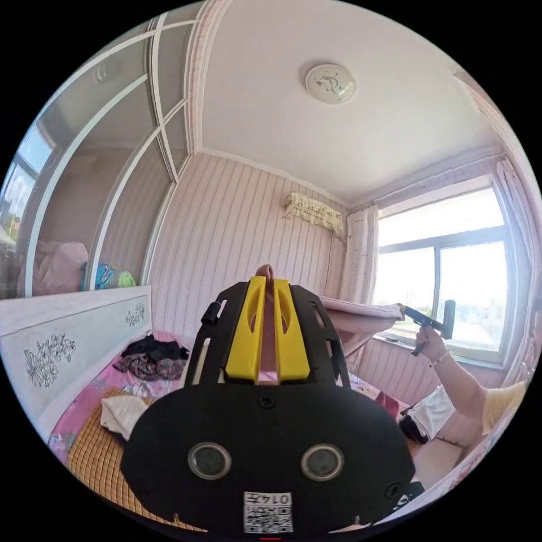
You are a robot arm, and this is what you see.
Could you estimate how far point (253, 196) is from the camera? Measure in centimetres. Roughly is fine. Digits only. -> 184
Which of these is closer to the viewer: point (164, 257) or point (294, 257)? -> point (164, 257)
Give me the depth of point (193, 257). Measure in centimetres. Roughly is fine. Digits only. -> 166
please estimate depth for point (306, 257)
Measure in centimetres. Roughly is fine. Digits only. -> 212
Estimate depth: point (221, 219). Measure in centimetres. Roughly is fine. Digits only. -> 174
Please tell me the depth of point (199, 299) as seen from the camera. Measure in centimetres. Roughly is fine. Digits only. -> 170
